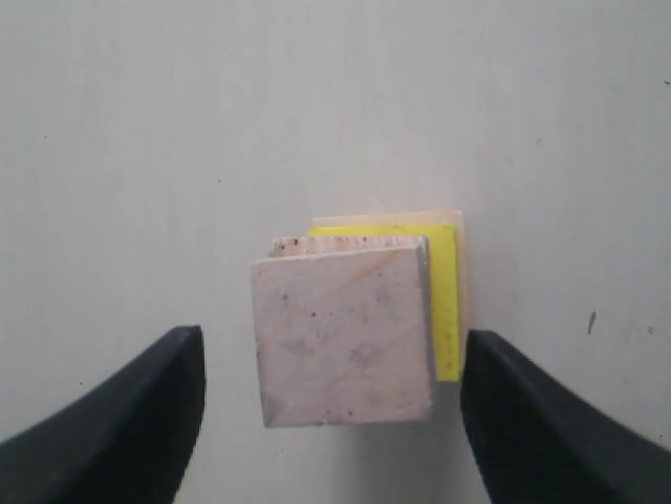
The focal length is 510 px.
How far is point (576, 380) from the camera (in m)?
0.317
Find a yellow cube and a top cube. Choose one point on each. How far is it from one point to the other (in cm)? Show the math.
Yellow cube: pixel (448, 305), depth: about 20.0 cm
Top cube: pixel (345, 336), depth: about 11.9 cm
Gap in the image plane: about 4.2 cm
Depth gap = 20.0 - 11.9 = 8.1 cm
Straight-line distance = sqrt(gap in the image plane^2 + depth gap^2) = sqrt(4.2^2 + 8.1^2) = 9.1 cm
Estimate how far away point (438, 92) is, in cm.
34.4
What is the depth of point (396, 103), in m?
0.350
